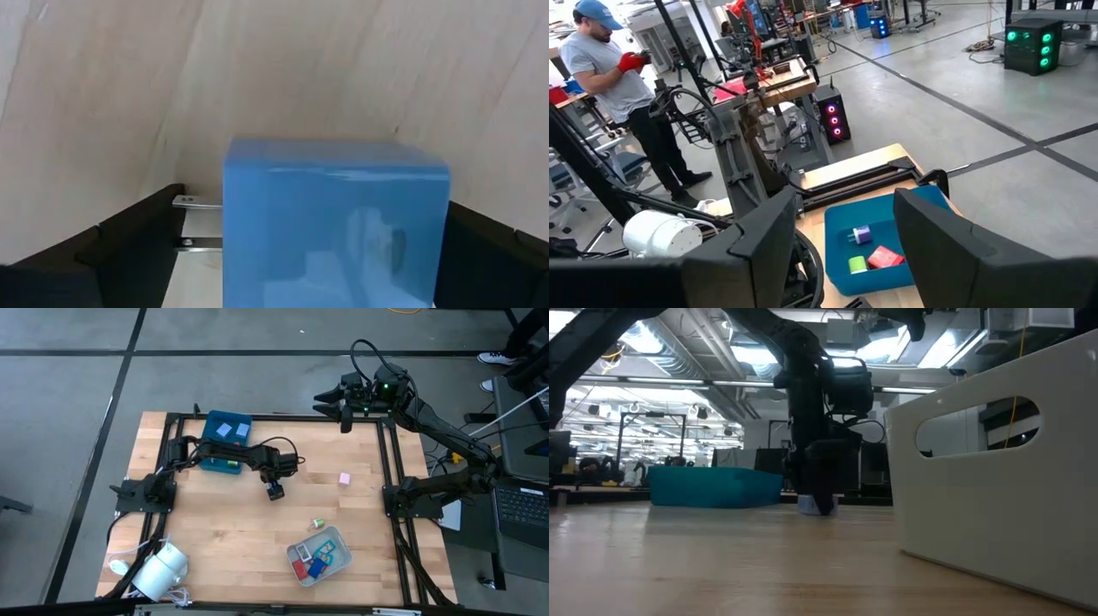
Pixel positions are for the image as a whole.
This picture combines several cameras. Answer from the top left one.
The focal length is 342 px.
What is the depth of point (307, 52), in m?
0.085
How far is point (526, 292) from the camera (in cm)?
6.0
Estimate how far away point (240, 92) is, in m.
0.087
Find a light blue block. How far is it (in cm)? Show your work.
Pixel: (335, 230)
Edge pixels: (221, 229), (442, 234)
Span in the image = sqrt((442 - 221)^2 + (234 - 229)^2) = 221 px
Real span: about 4.9 cm
Depth = focal length * real span / span in the image = 342 * 4.9 / 221 = 7.6 cm
